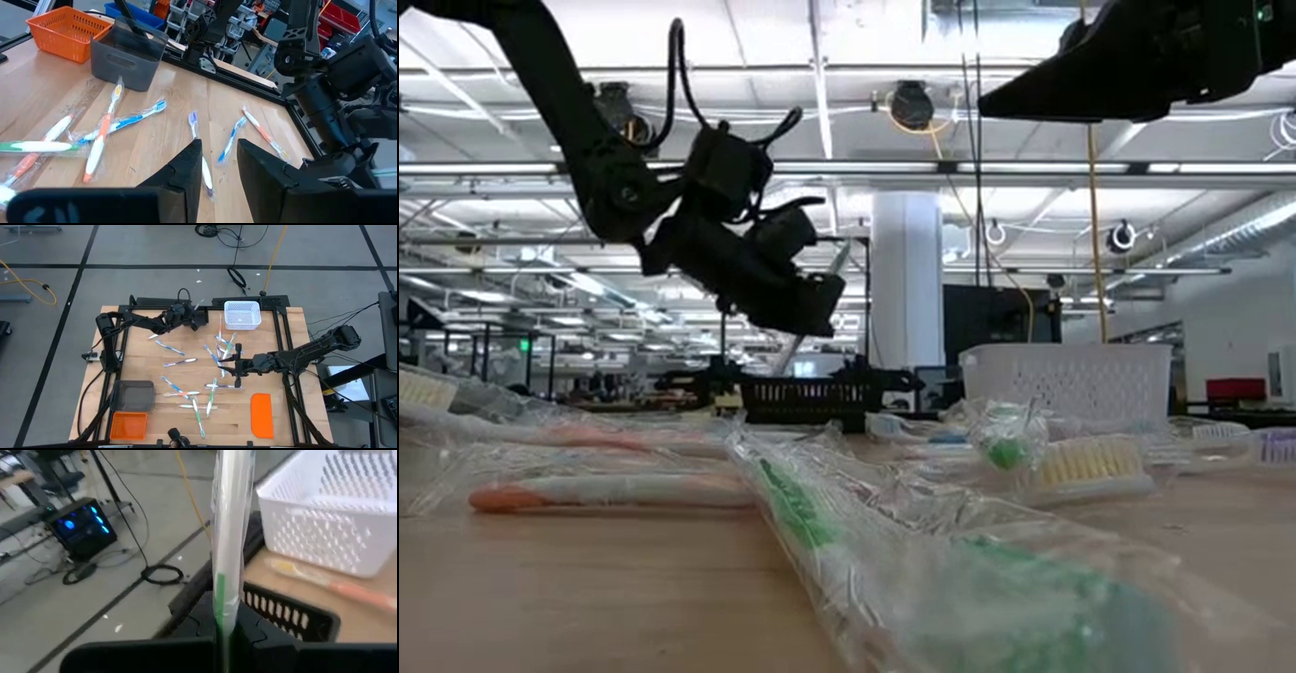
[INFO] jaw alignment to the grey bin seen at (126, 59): 154 mm left / 16 mm up.
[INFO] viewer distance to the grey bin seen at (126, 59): 390 mm.
